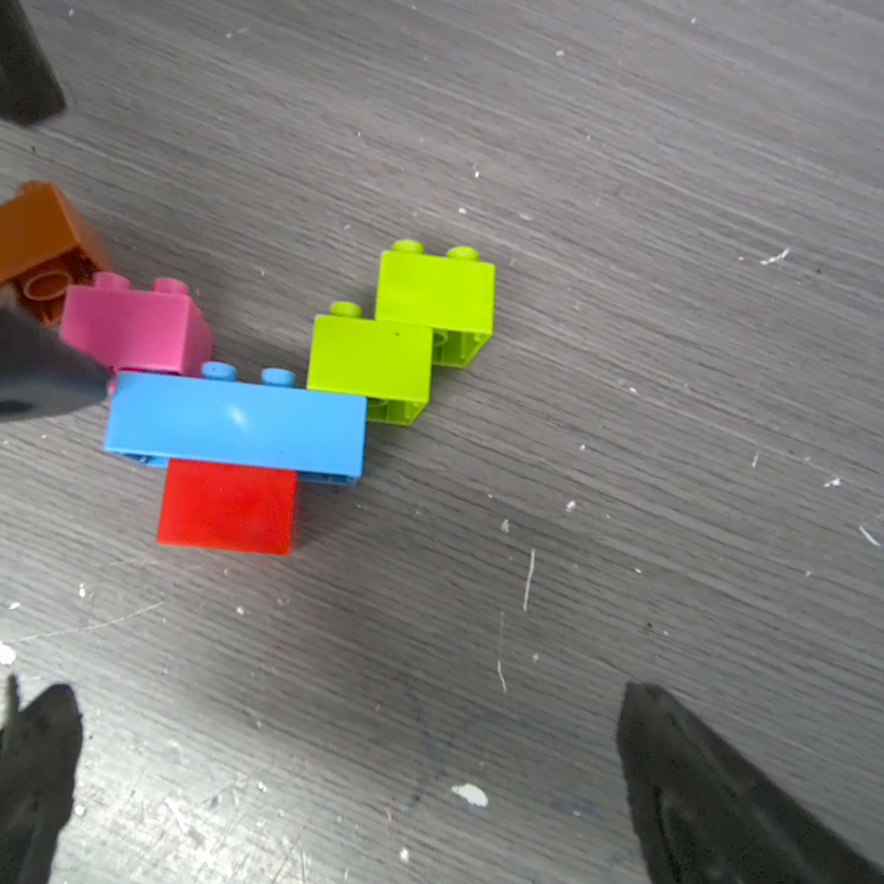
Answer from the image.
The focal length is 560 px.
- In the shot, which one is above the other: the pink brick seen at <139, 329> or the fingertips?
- the pink brick seen at <139, 329>
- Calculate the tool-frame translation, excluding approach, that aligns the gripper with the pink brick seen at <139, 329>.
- left 5.9 centimeters / up 4.0 centimeters
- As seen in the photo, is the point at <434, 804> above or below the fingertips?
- below
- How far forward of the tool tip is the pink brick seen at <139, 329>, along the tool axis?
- 6.5 centimeters
